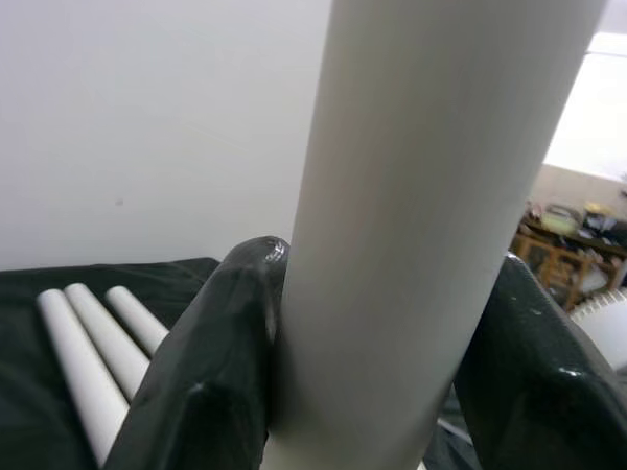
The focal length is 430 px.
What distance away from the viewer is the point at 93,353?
46.1 centimetres

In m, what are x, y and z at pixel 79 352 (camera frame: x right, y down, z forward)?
(-0.244, 0.123, 0.454)

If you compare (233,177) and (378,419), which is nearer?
(378,419)

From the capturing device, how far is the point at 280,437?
0.073 metres

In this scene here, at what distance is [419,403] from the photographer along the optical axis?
6.5 cm

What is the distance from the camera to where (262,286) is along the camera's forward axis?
70 millimetres

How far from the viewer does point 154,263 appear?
0.789 metres

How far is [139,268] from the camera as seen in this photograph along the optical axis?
0.760 metres

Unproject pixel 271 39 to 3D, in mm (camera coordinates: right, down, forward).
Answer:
(-76, -360, 781)

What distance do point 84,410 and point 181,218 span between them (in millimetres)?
447

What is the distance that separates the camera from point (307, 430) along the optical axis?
0.227 feet

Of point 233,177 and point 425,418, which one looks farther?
point 233,177

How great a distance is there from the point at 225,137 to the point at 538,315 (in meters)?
0.778

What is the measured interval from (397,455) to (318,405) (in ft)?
0.054

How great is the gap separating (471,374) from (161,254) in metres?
0.788

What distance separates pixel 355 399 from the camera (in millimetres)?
65

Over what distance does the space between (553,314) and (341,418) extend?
0.115 ft

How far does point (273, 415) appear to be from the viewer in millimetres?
72

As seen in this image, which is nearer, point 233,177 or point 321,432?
point 321,432

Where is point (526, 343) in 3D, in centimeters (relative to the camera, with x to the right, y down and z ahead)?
(3.0, 1.5, 6.0)
